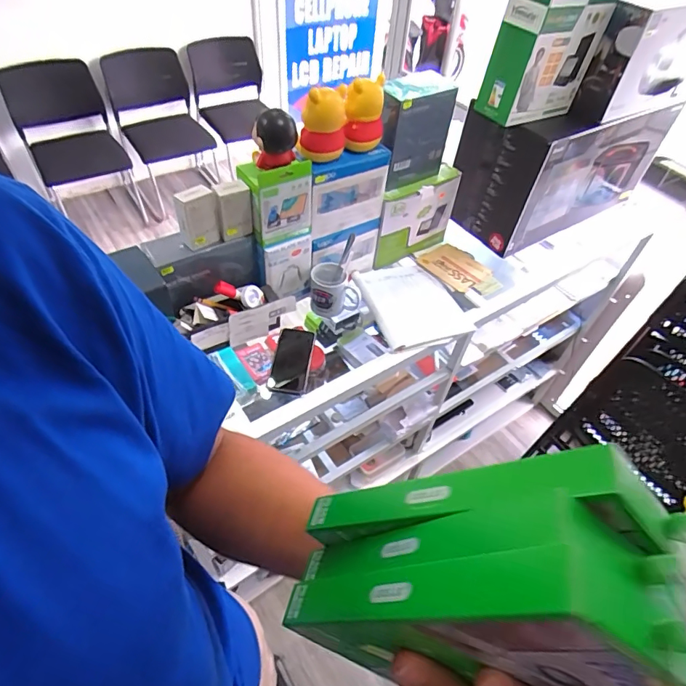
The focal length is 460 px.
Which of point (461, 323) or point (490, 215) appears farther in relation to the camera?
point (490, 215)

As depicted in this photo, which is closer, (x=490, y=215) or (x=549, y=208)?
(x=490, y=215)

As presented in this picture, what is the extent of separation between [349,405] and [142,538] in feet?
3.934

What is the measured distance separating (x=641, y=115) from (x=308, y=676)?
6.199 ft

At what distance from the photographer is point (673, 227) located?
4.870 feet

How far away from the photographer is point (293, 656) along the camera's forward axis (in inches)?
61.27

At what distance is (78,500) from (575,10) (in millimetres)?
1119

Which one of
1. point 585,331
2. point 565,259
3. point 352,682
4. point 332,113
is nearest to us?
point 332,113

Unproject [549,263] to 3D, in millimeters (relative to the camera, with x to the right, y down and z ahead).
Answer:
(751, -290, 1683)

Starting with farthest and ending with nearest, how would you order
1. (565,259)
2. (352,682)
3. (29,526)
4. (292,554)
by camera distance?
(565,259) > (352,682) > (292,554) > (29,526)

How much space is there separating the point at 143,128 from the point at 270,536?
2593mm

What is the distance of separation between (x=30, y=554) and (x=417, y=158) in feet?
3.250

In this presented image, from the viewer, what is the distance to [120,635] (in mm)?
184

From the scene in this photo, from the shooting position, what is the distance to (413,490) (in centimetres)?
22.9

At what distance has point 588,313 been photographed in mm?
1794

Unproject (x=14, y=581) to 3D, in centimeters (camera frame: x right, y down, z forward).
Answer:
(-11.1, 8.1, 15.6)

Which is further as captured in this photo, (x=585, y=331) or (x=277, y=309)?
(x=585, y=331)

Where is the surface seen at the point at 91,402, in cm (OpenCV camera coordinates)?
(-11.3, 2.7, 20.8)

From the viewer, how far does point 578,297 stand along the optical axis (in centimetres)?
152.4

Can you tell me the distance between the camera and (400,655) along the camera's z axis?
21.6 cm

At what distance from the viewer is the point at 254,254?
0.950 metres

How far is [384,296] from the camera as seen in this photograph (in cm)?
109.5

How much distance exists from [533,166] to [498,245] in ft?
0.746
